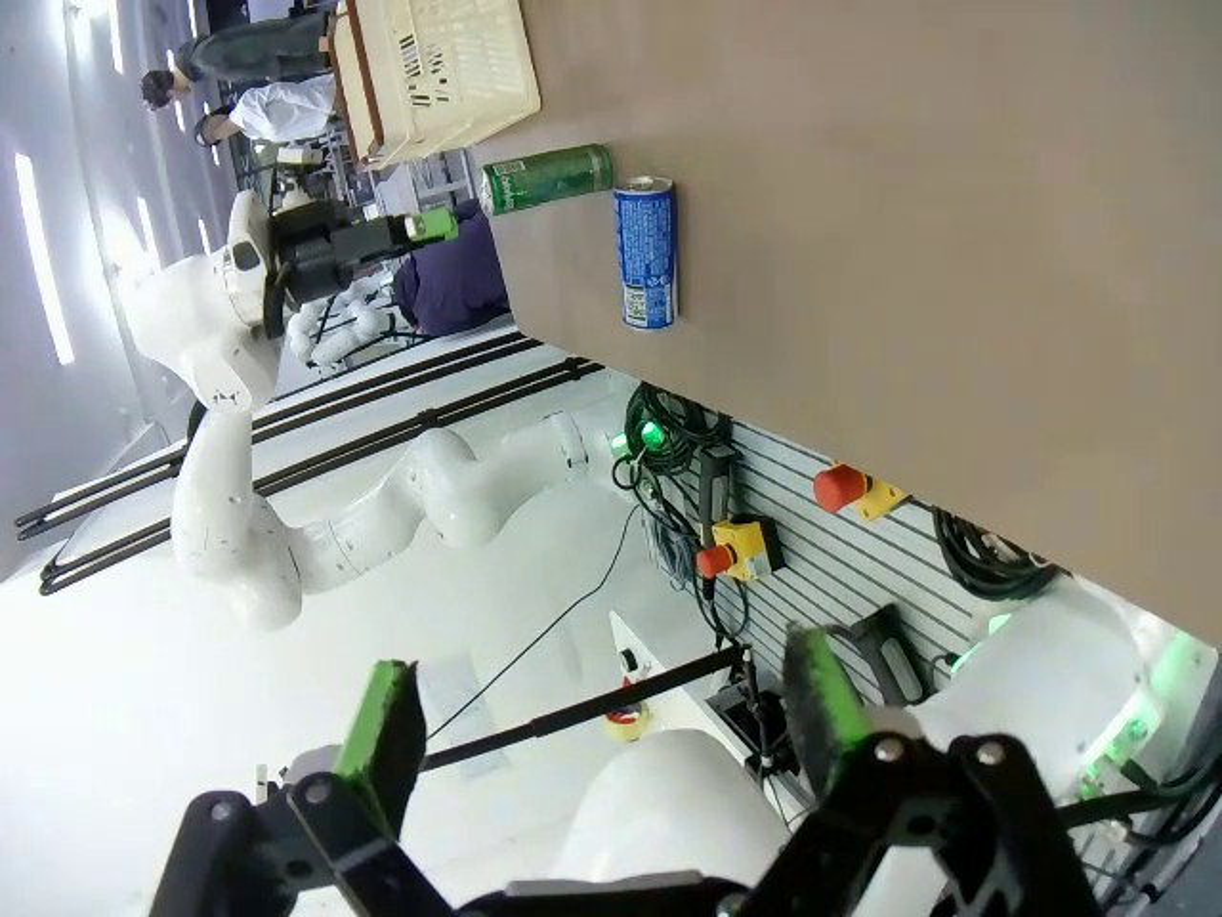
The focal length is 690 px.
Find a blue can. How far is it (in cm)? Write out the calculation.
Location: (646, 255)
Edge pixels: (644, 176), (650, 329)
Span in the image = sqrt((650 - 644)^2 + (329 - 176)^2) = 153 px
Physical span: about 14.0 cm
Distance = focal length * physical span / span in the image = 690 * 14.0 / 153 = 63.1 cm
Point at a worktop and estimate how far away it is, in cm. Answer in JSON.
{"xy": [955, 232], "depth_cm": 32.2}
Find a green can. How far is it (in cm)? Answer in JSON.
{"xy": [550, 180], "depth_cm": 63.5}
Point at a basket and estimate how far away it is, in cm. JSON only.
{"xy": [440, 69], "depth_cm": 68.8}
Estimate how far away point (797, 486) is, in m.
0.803
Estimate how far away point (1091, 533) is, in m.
0.297
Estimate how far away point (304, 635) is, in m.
1.645
